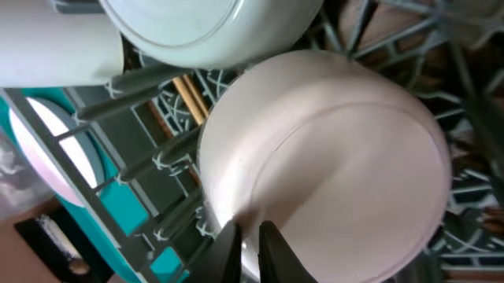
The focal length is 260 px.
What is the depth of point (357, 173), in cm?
9.1
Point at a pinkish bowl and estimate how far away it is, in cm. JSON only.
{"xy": [339, 157], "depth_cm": 8.9}
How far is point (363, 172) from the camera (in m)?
0.091
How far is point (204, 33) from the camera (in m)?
0.095
